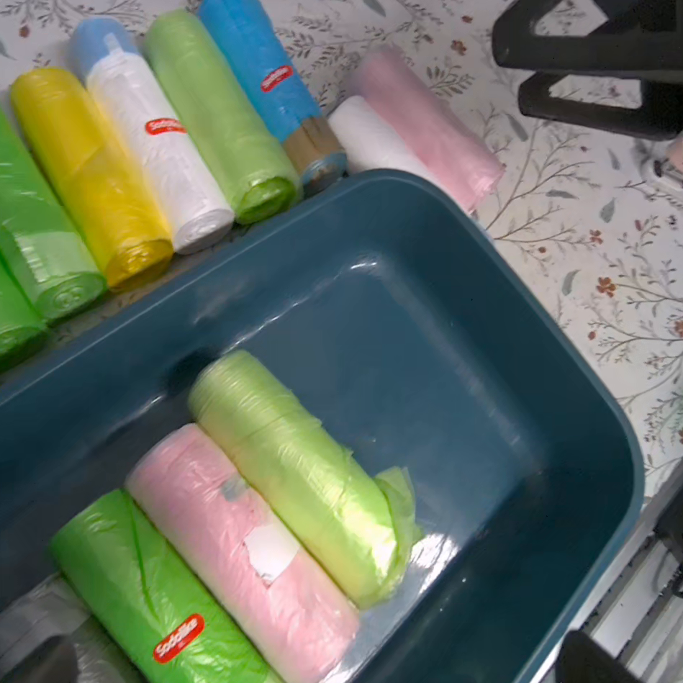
How long is the pink roll near (214,517) at its longest point?
Options: 0.08m | 0.13m | 0.03m | 0.05m
0.13m
At what distance from the camera does the bright green roll near (243,155) appear?
Options: 0.31m | 0.05m | 0.09m | 0.17m
0.31m
